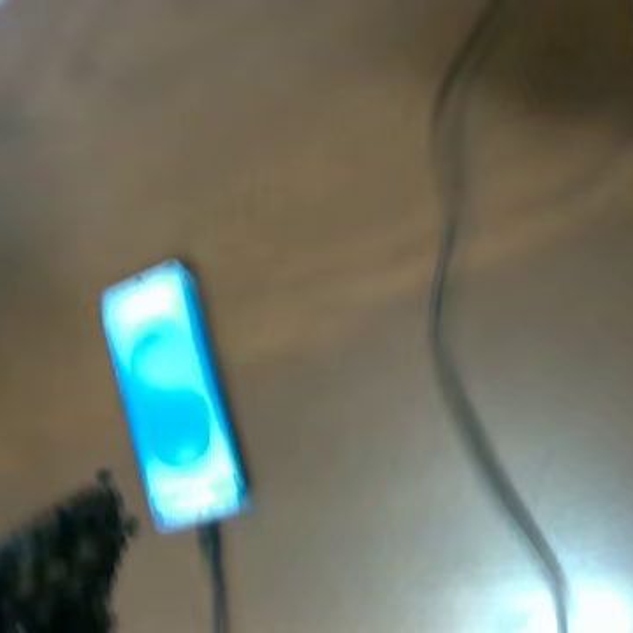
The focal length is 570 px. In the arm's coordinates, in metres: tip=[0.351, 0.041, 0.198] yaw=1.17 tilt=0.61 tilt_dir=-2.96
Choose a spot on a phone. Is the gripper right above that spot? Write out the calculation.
Phone: pixel (185, 445)
Going straight down, the gripper lands at: (533, 410)
Error right in the image ≈ -0.212 m
Error up in the image ≈ -0.029 m
Image right, in the arm's axes = (cos(yaw), sin(yaw)) = (cos(1.17), sin(1.17)) = (0.390, 0.921)
Image up, in the arm's axes = (-sin(yaw), cos(yaw)) = (-0.921, 0.390)
Move = error right * image right + error up * image up = -0.212 * (0.390, 0.921) + (-0.029) * (-0.921, 0.390) = (-0.056, -0.207) m
Target = tip + move = (0.351, 0.041) + (-0.056, -0.207) = (0.295, -0.166) m
Distance to move = sqrt((-0.056)^2 + (-0.207)^2) = 0.214 m
Lined up (within 0.02 m)? 0.214 >= 0.02, so no
